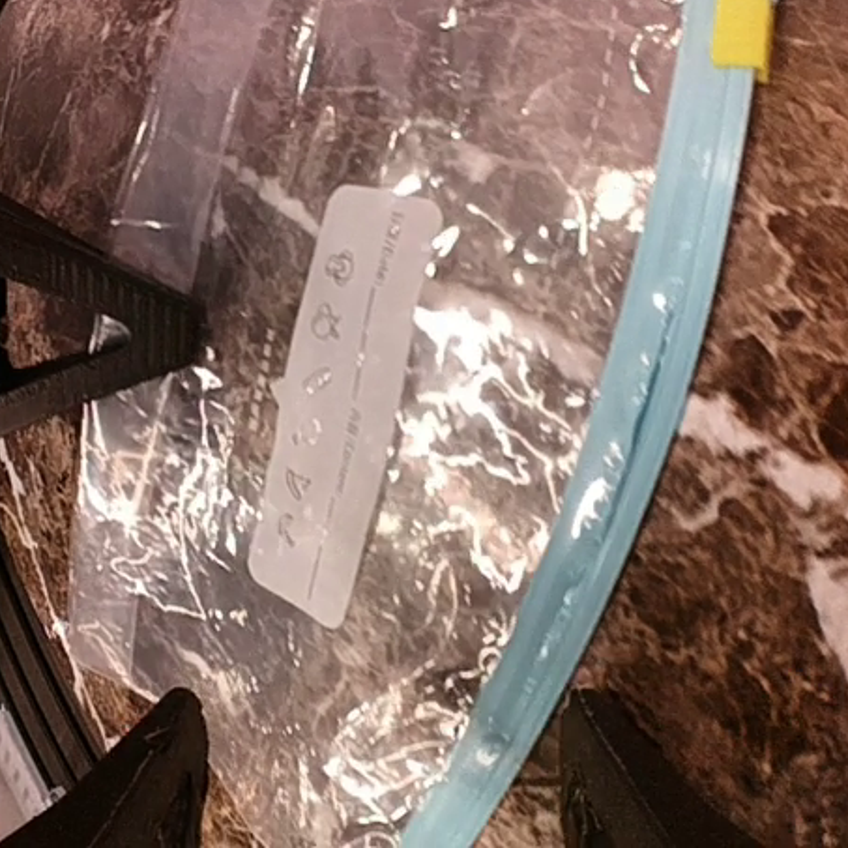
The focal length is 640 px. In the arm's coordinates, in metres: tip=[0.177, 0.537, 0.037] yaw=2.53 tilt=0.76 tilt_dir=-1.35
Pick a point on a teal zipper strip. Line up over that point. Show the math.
Teal zipper strip: pixel (674, 272)
Going straight down, the gripper lands at: (451, 682)
Gap right in the image ≈ 0.040 m
Gap up in the image ≈ 0.071 m
Image right, in the arm's axes = (cos(yaw), sin(yaw)) = (cos(2.53), sin(2.53)) = (-0.819, 0.574)
Image up, in the arm's axes = (-sin(yaw), cos(yaw)) = (-0.574, -0.819)
Move = gap right × image right + gap up × image up = 0.040 × (-0.819, 0.574) + 0.071 × (-0.574, -0.819) = (-0.074, -0.035) m
New position = tip + move = (0.177, 0.537) + (-0.074, -0.035) = (0.103, 0.502) m
Distance to move = √((-0.074)² + (-0.035)²) = 0.082 m
Lined up before the move (within 0.02 m)? 0.082 ≥ 0.02, so no
